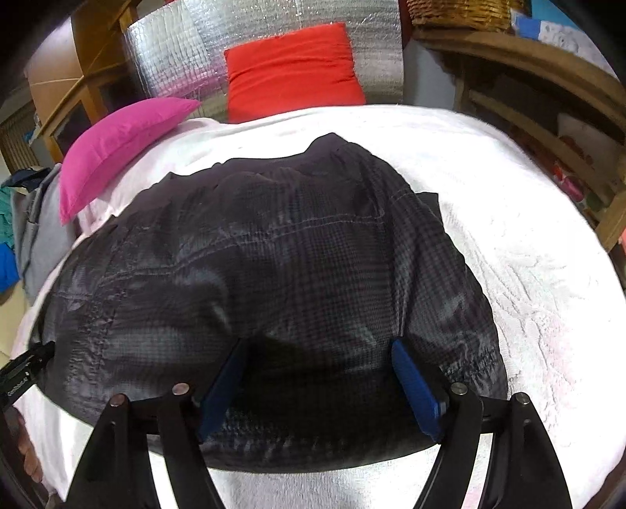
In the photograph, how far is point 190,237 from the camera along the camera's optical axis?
162 millimetres

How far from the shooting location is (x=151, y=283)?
0.480 feet

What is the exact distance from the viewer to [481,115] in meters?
0.580

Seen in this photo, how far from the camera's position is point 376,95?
26.24 inches

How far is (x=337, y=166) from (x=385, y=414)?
0.201 meters

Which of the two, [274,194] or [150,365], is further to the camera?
[274,194]

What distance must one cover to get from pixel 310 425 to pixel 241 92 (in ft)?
2.513

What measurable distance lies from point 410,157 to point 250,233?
246 mm

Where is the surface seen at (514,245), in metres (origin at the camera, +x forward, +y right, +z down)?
(0.176, 0.195, -0.028)

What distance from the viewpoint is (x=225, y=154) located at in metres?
0.395

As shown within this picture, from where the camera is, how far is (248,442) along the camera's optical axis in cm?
8.6

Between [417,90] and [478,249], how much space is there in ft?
2.760

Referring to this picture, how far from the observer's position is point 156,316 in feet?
0.407

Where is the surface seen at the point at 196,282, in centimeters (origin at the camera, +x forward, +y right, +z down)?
(13.8, -7.5, 0.5)

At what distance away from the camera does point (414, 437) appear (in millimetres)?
84

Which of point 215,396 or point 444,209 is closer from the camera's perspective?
point 215,396

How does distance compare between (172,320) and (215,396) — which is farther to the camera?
(172,320)

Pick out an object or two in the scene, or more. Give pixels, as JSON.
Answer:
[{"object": "silver quilted foil sheet", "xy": [188, 51]}]
